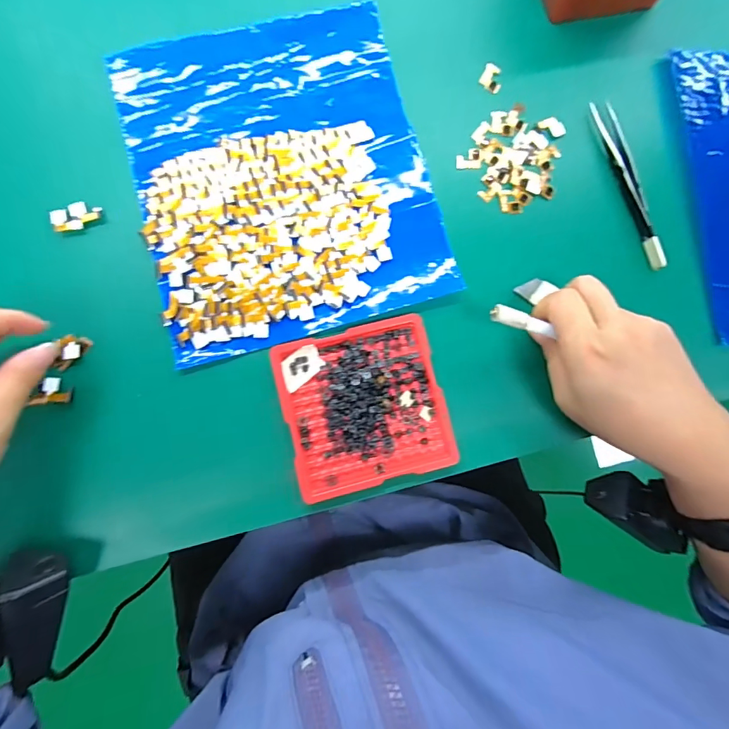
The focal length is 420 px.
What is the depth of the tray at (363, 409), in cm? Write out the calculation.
Opposite edges: (289, 427), (440, 387)
Actual span parallel to the image plane ≈ 10.1 cm
Apparent span = √((440 − 289)² + (427 − 387)²) = 156 px
Depth = focal length × actual span ÷ apparent span = 420 × 10.1 ÷ 156 = 27.2 cm
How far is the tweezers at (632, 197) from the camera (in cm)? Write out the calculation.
Opposite edges: (598, 105), (661, 268)
Actual span parallel to the image plane ≈ 12.5 cm
Apparent span = √((661 − 598)² + (268 − 105)²) = 175 px
Depth = focal length × actual span ÷ apparent span = 420 × 12.5 ÷ 175 = 30.0 cm
